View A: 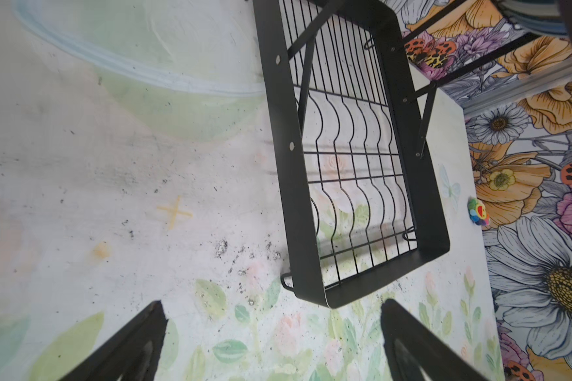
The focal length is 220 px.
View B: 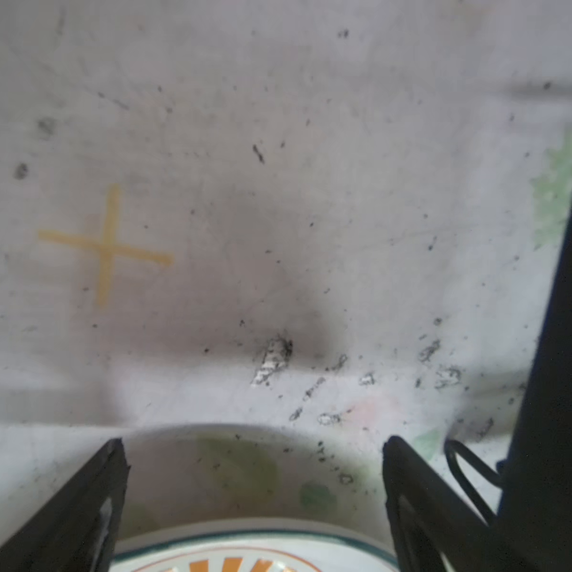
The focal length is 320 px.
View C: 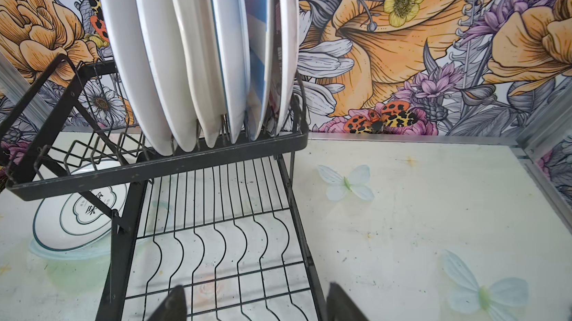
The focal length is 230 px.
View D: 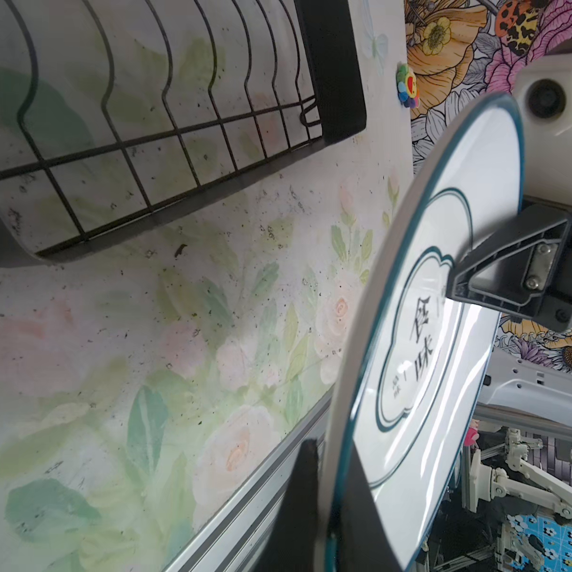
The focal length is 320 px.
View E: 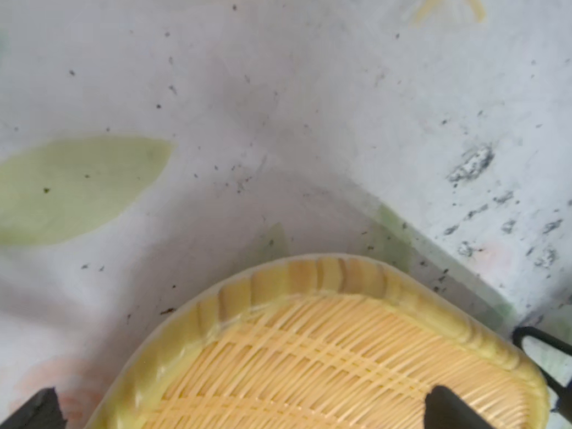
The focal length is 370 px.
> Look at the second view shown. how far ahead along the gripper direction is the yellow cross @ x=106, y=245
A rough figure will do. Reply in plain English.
Around 19 mm to go.
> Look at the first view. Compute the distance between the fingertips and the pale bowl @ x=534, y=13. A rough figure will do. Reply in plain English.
approx 342 mm
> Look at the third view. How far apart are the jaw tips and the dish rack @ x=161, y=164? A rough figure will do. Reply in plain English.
142 mm from the fingertips.
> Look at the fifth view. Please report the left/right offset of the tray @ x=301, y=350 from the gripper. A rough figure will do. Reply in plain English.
20 mm right, approximately.
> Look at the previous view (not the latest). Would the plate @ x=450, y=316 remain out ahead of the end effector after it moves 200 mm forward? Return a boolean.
false
